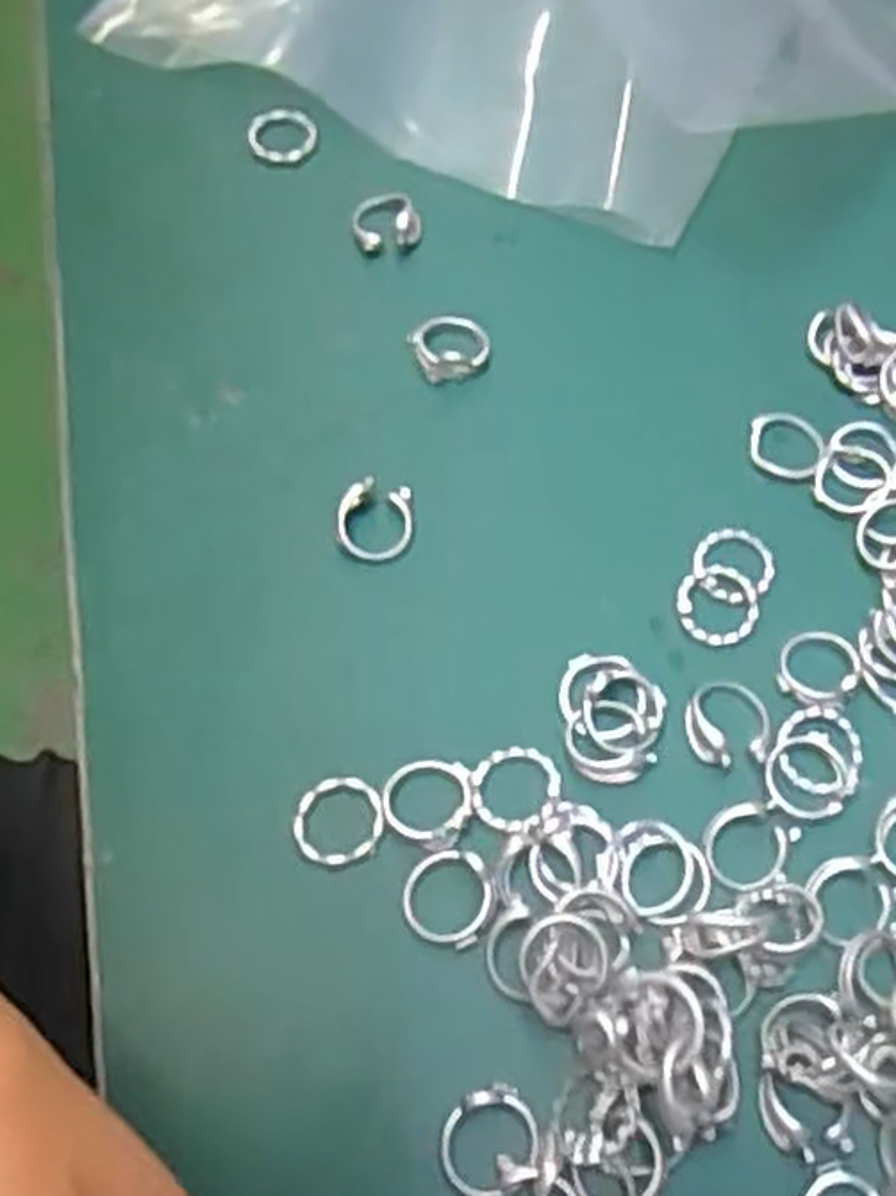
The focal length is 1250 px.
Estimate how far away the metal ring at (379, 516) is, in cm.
34.1
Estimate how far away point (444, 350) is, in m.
0.37
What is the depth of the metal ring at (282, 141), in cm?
40.2
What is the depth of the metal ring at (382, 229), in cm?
38.7
